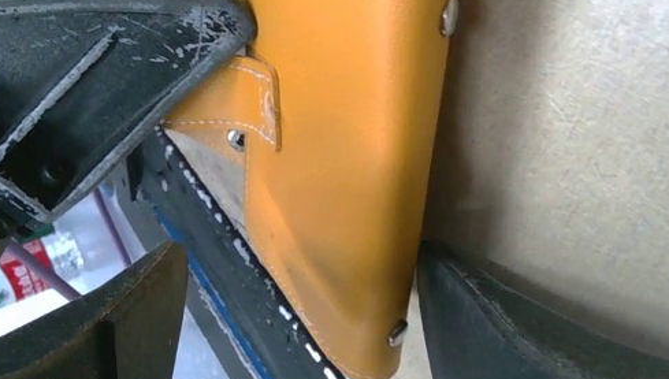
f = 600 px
estimated depth of the spot at (323,277): 14.8 cm
3D dist the spot at (639,337) to the spot at (313,378): 15.4 cm
the spot at (631,110) to the spot at (323,277) dist: 8.0 cm
the spot at (664,338) camera distance: 10.6 cm
